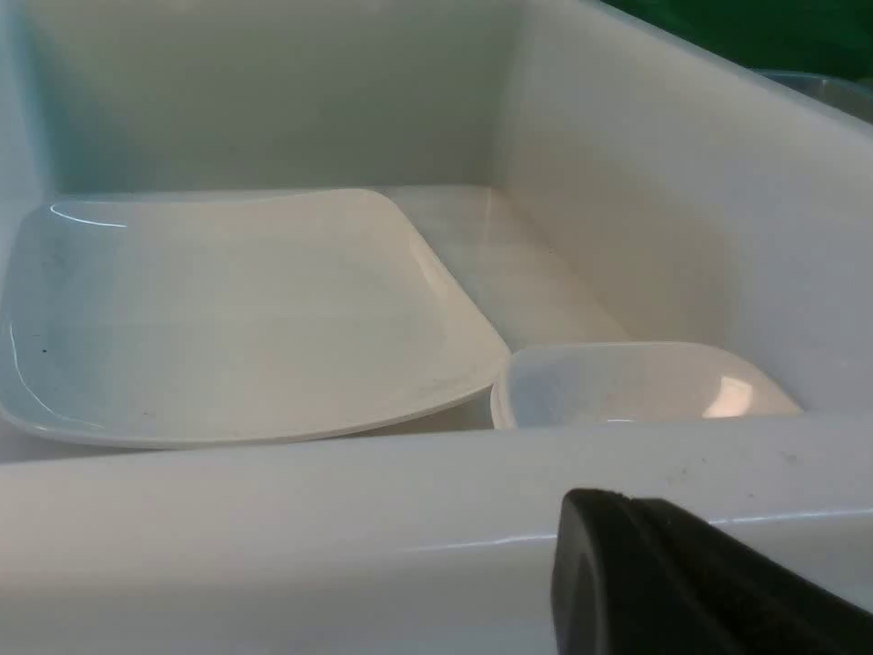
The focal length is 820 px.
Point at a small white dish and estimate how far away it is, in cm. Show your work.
Location: (657, 380)
Opposite edges: (492, 388), (765, 375)
Span in pixels = sqrt((765 - 492)^2 + (388 - 375)^2) = 273 px
Real span: about 11.6 cm
Distance = focal length * real span / span in pixels = 820 * 11.6 / 273 = 34.8 cm
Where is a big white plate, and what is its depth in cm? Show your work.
Location: (265, 319)
Opposite edges: (0, 328), (478, 310)
Span in pixels = sqrt((478 - 0)^2 + (328 - 310)^2) = 478 px
Real span: about 24.6 cm
Distance = focal length * real span / span in pixels = 820 * 24.6 / 478 = 42.2 cm
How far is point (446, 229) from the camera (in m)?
0.556
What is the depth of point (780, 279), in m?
0.351
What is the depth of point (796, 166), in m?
0.344
